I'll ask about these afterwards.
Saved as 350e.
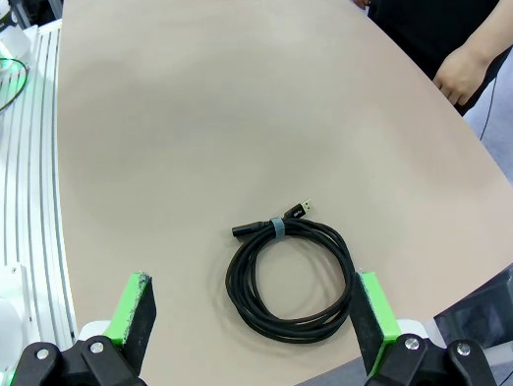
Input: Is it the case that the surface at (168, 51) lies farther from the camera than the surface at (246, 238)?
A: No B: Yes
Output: B
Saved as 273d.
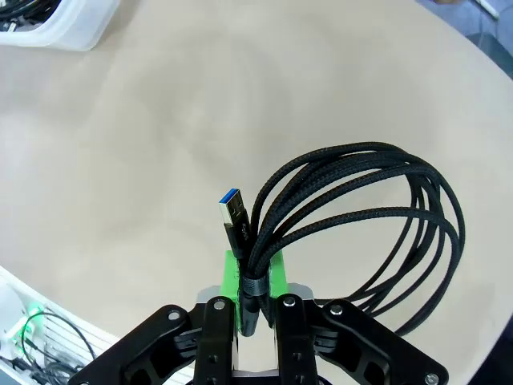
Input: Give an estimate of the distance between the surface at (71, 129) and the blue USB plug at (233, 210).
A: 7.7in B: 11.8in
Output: B
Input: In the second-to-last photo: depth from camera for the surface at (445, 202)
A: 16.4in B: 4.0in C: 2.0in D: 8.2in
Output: A
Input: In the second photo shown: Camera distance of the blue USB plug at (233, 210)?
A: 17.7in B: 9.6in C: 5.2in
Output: C
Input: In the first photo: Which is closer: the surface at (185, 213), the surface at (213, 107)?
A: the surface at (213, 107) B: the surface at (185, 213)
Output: B
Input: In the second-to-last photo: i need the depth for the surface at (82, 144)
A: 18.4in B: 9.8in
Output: A
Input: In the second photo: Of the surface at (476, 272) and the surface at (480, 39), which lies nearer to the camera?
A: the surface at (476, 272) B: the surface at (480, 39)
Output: A
